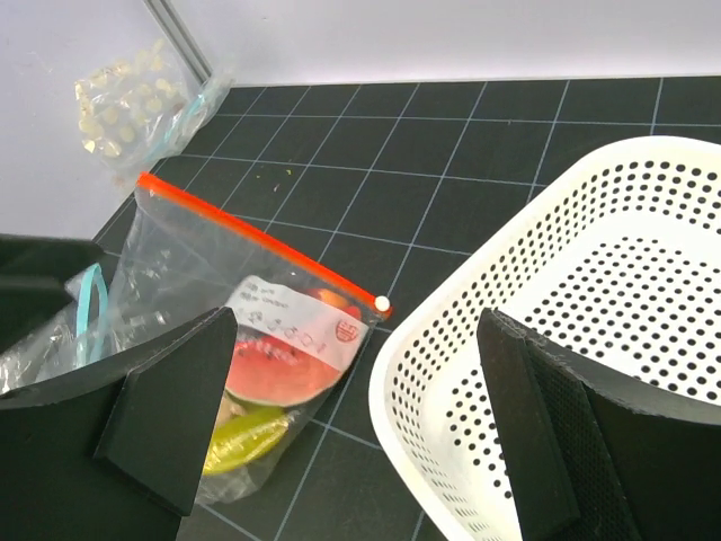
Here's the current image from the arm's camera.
Tell me how far into the scene the spot at pixel 611,396 sits, measured from the camera.
A) 55 millimeters
B) 77 millimeters
=> B
Check whether the spot at pixel 425,145 lies at a greater depth than the spot at pixel 656,312.
A) Yes
B) No
=> A
Give me the range from the camera to the spot at pixel 314,524.
A) 364 millimeters
B) 193 millimeters
C) 102 millimeters
=> A
What's the range from the camera to the spot at pixel 348,517?
A) 1668 millimeters
B) 3595 millimeters
C) 359 millimeters
D) 774 millimeters
=> C
From the camera, how far is the spot at pixel 544,287?
A) 411 millimeters
B) 259 millimeters
=> A
Estimate the distance between the camera and the spot at pixel 546,413.
A) 175 millimeters
B) 96 millimeters
=> B
